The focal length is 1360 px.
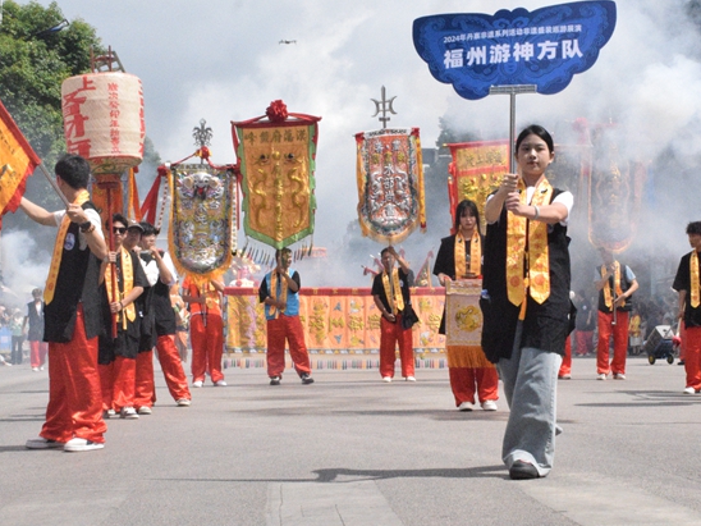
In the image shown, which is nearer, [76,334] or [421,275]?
[76,334]

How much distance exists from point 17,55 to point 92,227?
36759 millimetres

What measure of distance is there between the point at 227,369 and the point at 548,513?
21.4m

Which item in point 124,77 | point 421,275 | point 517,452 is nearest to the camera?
point 517,452

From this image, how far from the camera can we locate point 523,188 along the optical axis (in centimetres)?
739

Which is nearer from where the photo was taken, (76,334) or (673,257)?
(76,334)

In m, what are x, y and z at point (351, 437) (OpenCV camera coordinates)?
(0.01, 1.22, 9.56)

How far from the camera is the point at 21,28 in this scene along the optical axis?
150ft

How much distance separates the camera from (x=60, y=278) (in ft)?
29.9

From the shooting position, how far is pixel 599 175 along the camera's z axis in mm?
21242

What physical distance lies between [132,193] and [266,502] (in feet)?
36.2

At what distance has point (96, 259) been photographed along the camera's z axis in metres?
9.30

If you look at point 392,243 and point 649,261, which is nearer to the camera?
point 392,243

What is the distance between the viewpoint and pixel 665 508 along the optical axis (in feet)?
18.9

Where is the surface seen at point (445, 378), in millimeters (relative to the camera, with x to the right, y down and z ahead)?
(1404, 1695, 19946)

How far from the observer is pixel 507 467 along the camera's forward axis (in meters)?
7.10

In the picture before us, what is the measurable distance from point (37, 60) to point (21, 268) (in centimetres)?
1793

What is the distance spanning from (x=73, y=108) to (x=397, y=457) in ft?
26.8

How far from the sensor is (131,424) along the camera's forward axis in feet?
37.3

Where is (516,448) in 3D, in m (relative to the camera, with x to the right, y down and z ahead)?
(0.85, 0.95, 6.92)

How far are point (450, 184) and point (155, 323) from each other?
28.5 ft

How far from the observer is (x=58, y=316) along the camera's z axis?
902cm

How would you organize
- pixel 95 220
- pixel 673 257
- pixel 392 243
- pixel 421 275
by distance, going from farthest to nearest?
pixel 673 257 > pixel 421 275 > pixel 392 243 > pixel 95 220
